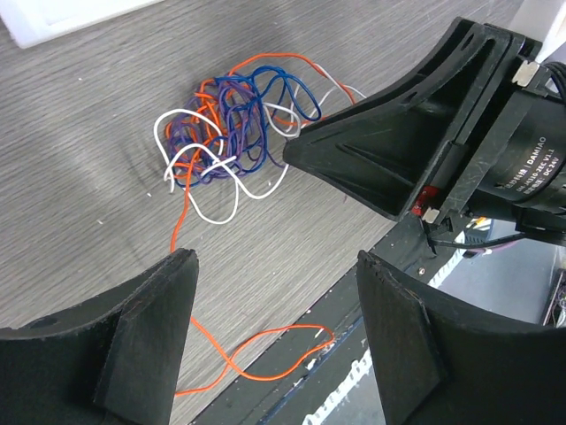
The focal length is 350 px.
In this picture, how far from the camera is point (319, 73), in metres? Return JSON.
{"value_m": 0.294}

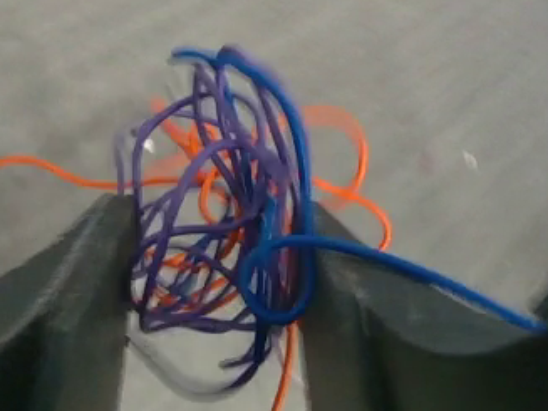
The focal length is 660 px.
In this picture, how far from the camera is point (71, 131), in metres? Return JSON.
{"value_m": 0.209}

